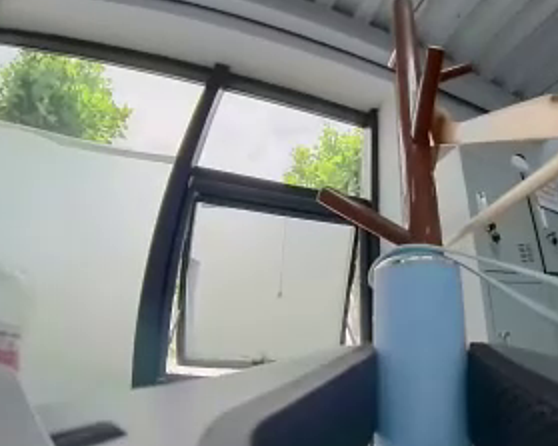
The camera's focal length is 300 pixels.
Order the spot at column 233, row 181 and the spot at column 153, row 289 by distance to the camera: which is closest?
The spot at column 153, row 289.
Order the spot at column 513, row 157 and the spot at column 407, row 205 by distance to the camera: which is closest?
The spot at column 407, row 205.
Order the spot at column 311, row 237 and the spot at column 553, row 113 by distance to the camera: which is closest?
The spot at column 553, row 113.
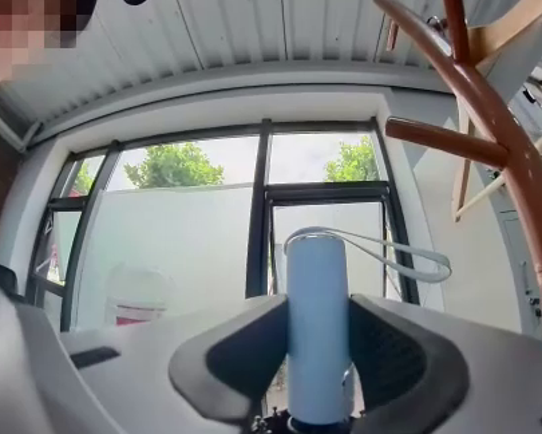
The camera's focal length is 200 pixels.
Order the spot at column 143, row 181 and the umbrella @ column 317, row 290 by distance to the camera: which is closest?
The umbrella @ column 317, row 290.
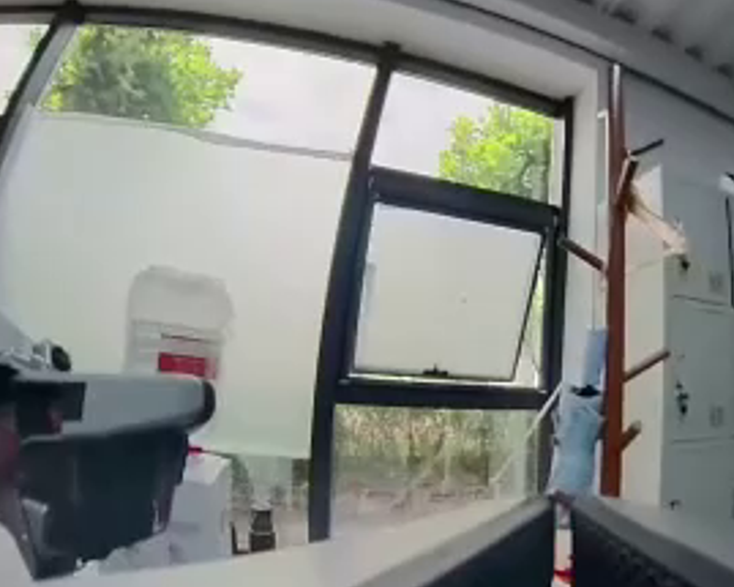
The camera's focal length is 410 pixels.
Order the umbrella @ column 577, row 432 and the spot at column 500, row 156 by distance to the camera: which is closest?
The umbrella @ column 577, row 432.
